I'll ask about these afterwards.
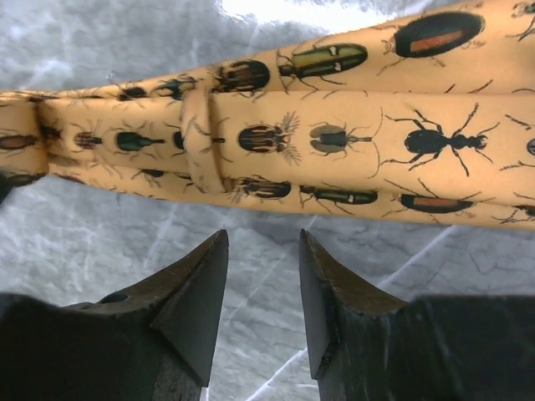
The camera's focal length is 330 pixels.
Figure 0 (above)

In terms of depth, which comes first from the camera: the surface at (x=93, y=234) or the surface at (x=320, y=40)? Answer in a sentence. Of the surface at (x=93, y=234) and the surface at (x=320, y=40), the camera is closer to the surface at (x=320, y=40).
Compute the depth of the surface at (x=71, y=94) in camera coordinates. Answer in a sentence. The photo places the surface at (x=71, y=94) at a depth of 0.182 meters.
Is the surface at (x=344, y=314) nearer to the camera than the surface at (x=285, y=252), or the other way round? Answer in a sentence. Weighing the surface at (x=285, y=252) against the surface at (x=344, y=314) for camera distance, the nearer is the surface at (x=344, y=314).
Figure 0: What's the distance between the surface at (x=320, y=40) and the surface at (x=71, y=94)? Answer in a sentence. The surface at (x=320, y=40) and the surface at (x=71, y=94) sit about 0.147 meters from each other.
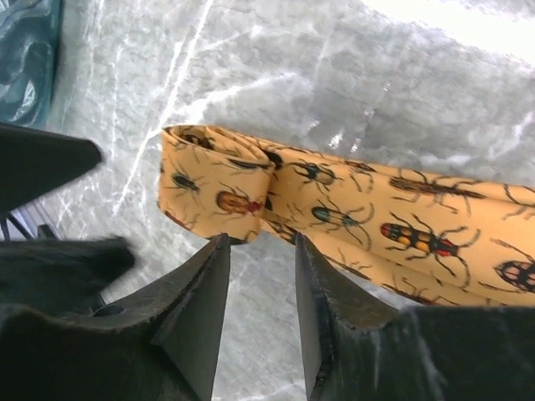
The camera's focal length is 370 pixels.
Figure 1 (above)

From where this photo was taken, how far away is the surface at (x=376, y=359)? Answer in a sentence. The range from the camera to the surface at (x=376, y=359) is 0.046 meters.
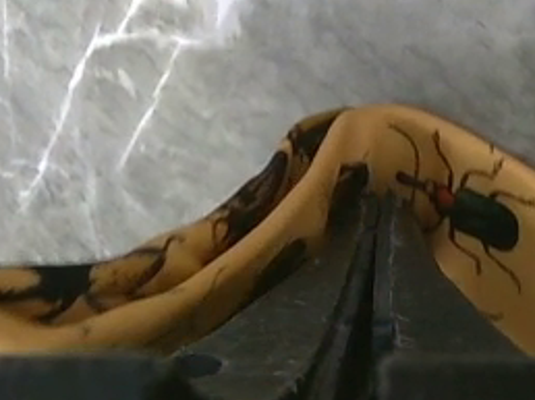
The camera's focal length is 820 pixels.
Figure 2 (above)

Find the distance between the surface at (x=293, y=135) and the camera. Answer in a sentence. The surface at (x=293, y=135) is at a depth of 0.143 meters.
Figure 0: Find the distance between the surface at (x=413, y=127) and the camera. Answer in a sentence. From the lens, the surface at (x=413, y=127) is about 0.103 meters away.
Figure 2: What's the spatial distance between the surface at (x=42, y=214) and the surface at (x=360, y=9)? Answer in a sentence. A string stretched from the surface at (x=42, y=214) to the surface at (x=360, y=9) would measure 0.189 meters.
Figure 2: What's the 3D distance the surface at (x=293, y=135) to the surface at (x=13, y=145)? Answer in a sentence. As the crow flies, the surface at (x=293, y=135) to the surface at (x=13, y=145) is 0.192 meters.
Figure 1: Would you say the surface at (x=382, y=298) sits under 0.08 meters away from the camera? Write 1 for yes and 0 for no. 0
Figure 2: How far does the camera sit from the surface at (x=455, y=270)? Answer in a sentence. In camera coordinates, the surface at (x=455, y=270) has a depth of 0.136 meters.
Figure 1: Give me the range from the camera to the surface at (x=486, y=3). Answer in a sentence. The surface at (x=486, y=3) has a depth from the camera of 0.125 meters.
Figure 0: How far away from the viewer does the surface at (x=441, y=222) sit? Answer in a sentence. The camera is separated from the surface at (x=441, y=222) by 0.115 meters.
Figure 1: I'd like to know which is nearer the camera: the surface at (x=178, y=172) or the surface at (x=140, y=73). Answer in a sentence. When the surface at (x=178, y=172) and the surface at (x=140, y=73) are compared by distance to the camera, the closer is the surface at (x=178, y=172).
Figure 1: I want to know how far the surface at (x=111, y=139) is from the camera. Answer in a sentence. The surface at (x=111, y=139) lies at roughly 0.331 meters from the camera.
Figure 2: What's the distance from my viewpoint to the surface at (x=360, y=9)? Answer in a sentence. The range from the camera to the surface at (x=360, y=9) is 0.151 meters.
